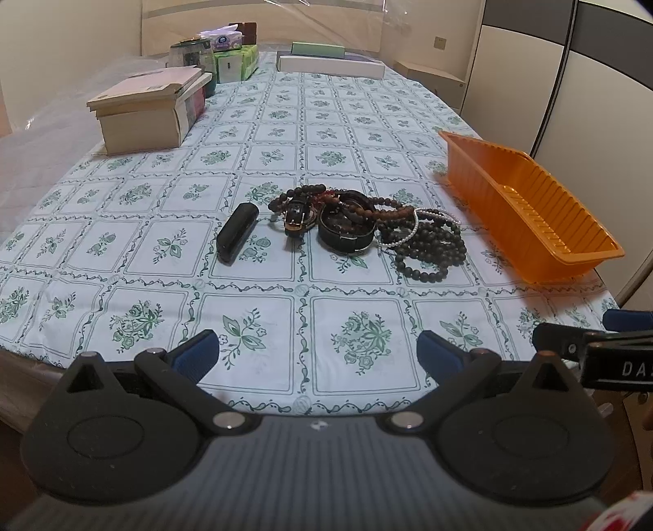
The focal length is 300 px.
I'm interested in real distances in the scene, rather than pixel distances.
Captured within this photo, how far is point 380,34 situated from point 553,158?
128.3 centimetres

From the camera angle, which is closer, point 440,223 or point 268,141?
point 440,223

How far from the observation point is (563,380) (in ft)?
0.198

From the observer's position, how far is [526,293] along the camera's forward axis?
26.9cm

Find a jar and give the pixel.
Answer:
(209, 67)

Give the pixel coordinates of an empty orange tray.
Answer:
[525, 212]

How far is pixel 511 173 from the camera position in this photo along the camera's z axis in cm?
44.3

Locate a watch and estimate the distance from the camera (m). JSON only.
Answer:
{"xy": [297, 216], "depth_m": 0.268}

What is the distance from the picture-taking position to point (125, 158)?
0.417 m

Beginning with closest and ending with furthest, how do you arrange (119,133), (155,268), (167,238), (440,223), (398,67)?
(155,268), (167,238), (440,223), (119,133), (398,67)

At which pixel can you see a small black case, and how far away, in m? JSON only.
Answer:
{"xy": [236, 234], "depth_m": 0.276}

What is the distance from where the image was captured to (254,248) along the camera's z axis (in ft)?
0.934

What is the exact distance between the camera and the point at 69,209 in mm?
309

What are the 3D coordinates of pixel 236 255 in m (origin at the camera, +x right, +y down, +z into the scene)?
(-0.077, -0.003, 0.275)

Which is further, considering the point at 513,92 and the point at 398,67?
the point at 398,67

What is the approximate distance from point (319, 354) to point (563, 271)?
10.81 inches

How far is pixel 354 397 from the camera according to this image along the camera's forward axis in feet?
0.608

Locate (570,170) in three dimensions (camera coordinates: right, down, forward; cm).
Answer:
(117.3, -41.1, 101.2)

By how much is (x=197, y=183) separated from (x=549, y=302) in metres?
0.449

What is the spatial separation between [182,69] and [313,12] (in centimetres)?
147.2

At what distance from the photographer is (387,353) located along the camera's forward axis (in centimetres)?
21.3
